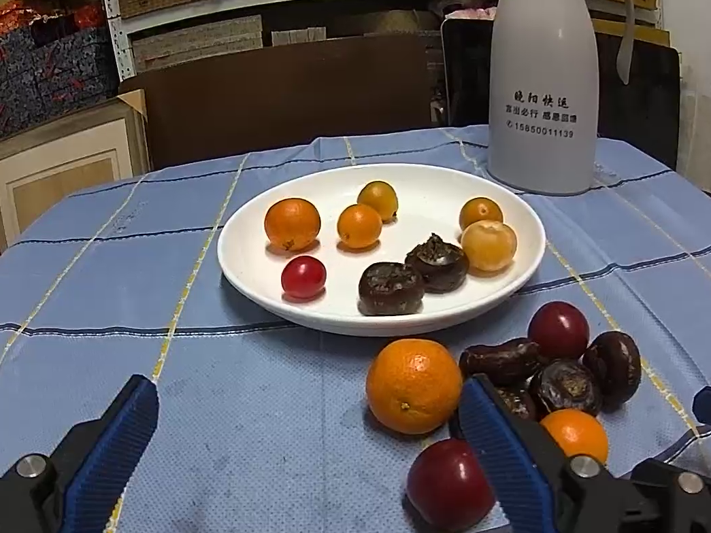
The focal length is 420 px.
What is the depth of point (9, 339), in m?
0.299
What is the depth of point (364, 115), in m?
1.142
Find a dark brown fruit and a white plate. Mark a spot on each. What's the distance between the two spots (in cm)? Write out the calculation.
Dark brown fruit: at (440, 262), depth ≈ 27.3 cm
White plate: at (433, 194), depth ≈ 39.8 cm
Offset across the image ≈ 7.7 cm
Depth offset = 39.8 − 27.3 = 12.5 cm
Distance = √(offset across the image² + depth offset²) = √(7.7² + 12.5²) = 14.7 cm
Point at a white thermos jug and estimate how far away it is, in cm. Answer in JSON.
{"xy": [542, 109], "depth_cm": 37.0}
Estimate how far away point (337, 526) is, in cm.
16.1
